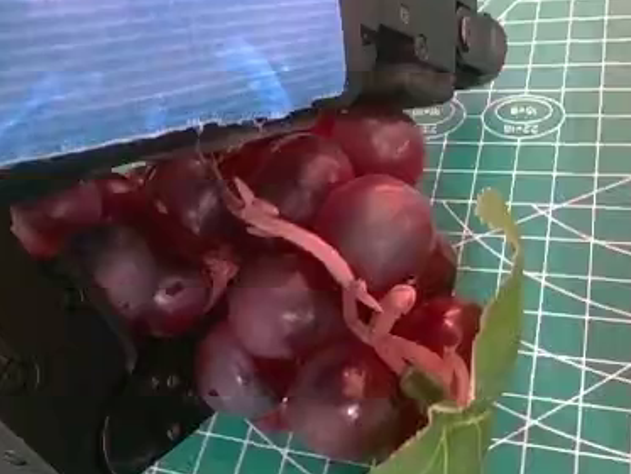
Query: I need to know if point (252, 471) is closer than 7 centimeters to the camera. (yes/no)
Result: No
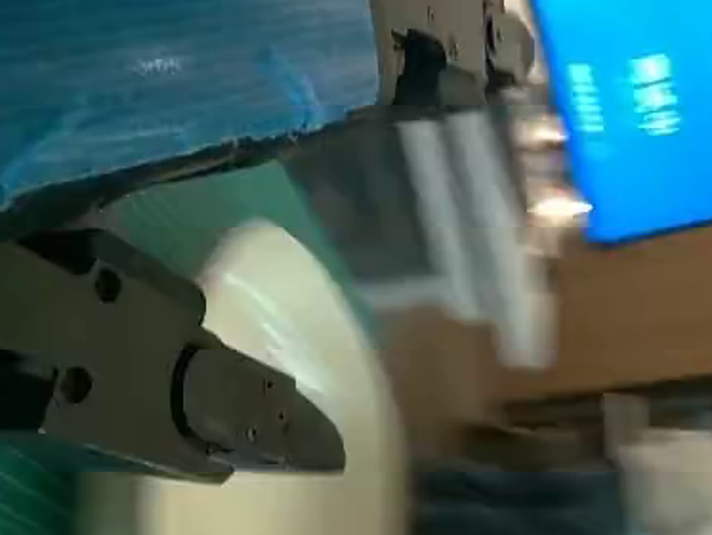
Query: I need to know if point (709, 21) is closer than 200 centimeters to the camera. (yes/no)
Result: Yes
